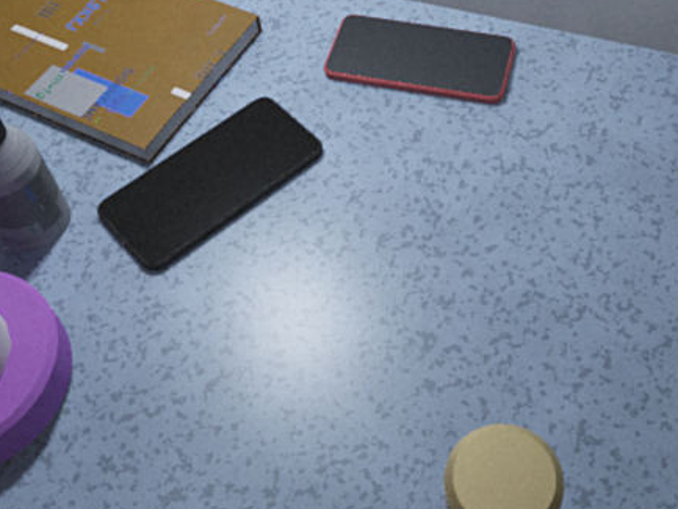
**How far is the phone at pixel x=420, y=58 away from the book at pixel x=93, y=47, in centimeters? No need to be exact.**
The straight-line distance between the phone at pixel x=420, y=58 and the book at pixel x=93, y=47 is 25 cm.

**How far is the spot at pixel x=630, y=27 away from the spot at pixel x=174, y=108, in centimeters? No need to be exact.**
The straight-line distance between the spot at pixel x=630, y=27 and the spot at pixel x=174, y=108 is 48 cm.

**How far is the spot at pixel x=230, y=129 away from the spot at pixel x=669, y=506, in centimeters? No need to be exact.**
The straight-line distance between the spot at pixel x=230, y=129 and the spot at pixel x=669, y=506 is 40 cm.

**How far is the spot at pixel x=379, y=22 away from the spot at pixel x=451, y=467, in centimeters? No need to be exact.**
The straight-line distance between the spot at pixel x=379, y=22 and the spot at pixel x=451, y=467 is 43 cm.

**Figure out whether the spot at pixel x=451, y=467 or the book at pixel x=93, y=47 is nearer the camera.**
Comparing the book at pixel x=93, y=47 with the spot at pixel x=451, y=467, the nearer to the camera is the spot at pixel x=451, y=467.

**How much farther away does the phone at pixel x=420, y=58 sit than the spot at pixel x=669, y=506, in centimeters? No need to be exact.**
Along the optical axis, the phone at pixel x=420, y=58 is offset behind the spot at pixel x=669, y=506 by 20 cm.

